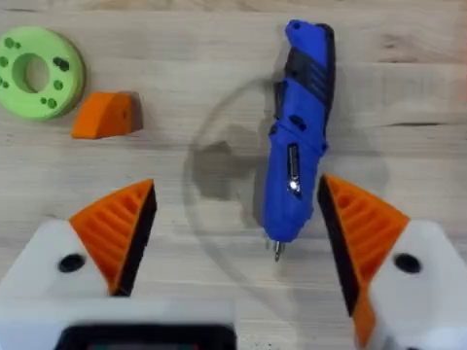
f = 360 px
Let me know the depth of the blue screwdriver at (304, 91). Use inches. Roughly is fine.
approx. 12 inches
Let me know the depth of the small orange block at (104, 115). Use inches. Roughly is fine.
approx. 12 inches
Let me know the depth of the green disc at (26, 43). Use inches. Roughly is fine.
approx. 13 inches
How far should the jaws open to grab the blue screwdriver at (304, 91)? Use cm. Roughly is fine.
approx. 5 centimeters
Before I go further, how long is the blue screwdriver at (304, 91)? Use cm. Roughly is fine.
approx. 20 centimeters
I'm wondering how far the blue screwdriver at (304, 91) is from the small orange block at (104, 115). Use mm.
approx. 172 millimeters
